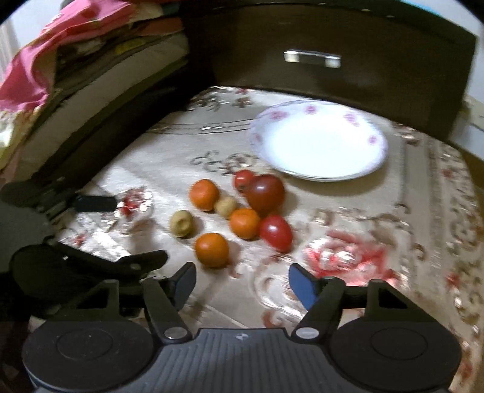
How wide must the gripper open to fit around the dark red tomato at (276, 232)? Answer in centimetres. 3.5 cm
